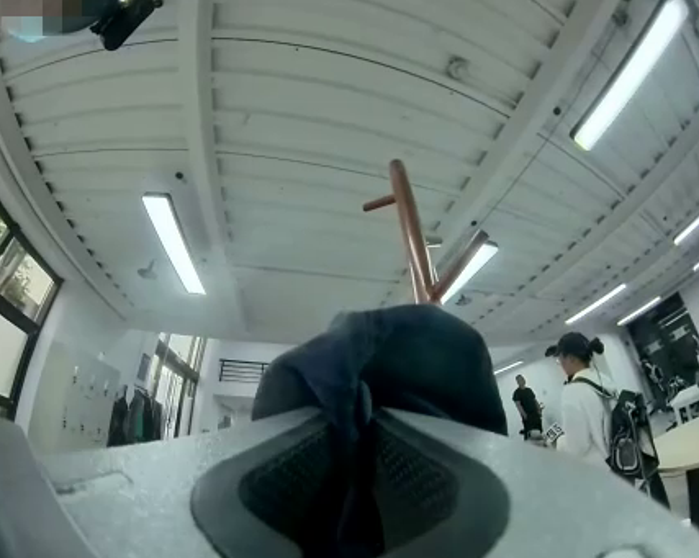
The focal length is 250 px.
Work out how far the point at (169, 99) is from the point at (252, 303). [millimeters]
2461 mm.

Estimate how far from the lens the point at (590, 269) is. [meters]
2.72 m.

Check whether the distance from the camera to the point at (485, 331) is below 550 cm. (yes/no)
Yes.

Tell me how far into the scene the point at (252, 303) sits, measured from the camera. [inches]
124 in.

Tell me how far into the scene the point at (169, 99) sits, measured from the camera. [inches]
45 in.

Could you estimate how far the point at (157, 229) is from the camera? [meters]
1.55 m.

